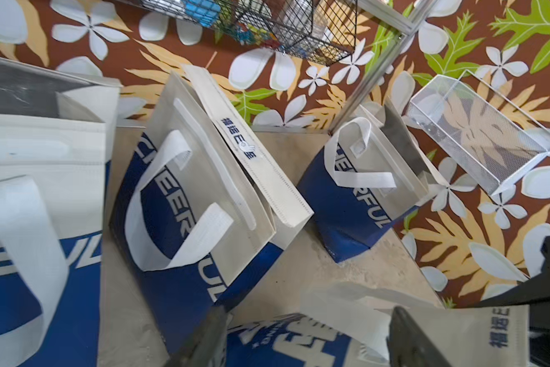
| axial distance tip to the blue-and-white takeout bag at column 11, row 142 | 8.9 cm. |
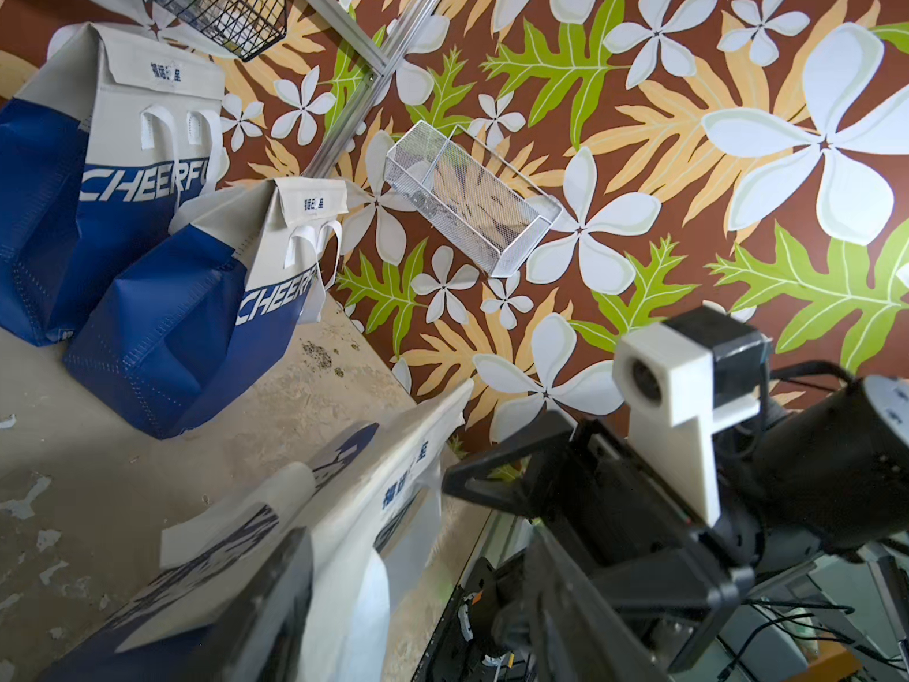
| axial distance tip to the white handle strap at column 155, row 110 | 30.8 cm. |
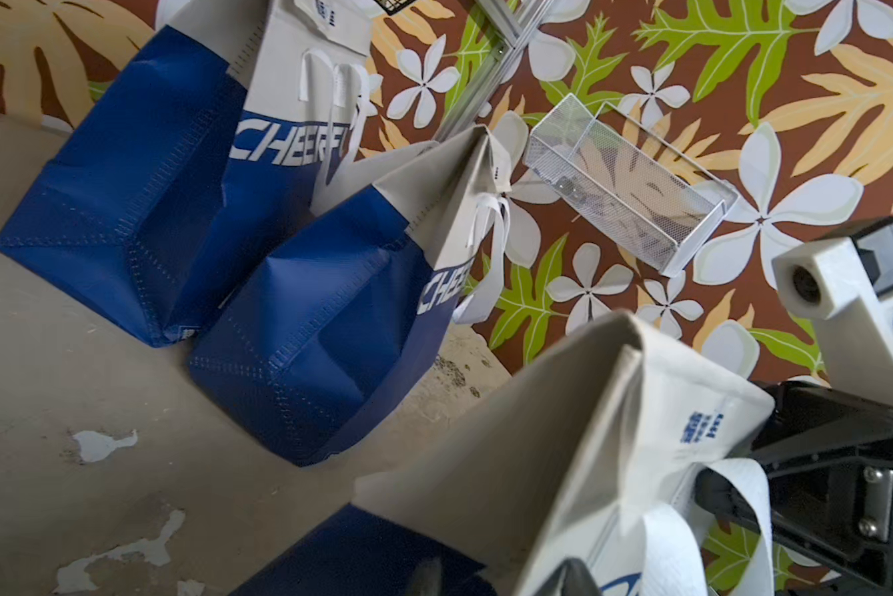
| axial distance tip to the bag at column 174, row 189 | 25.9 cm. |
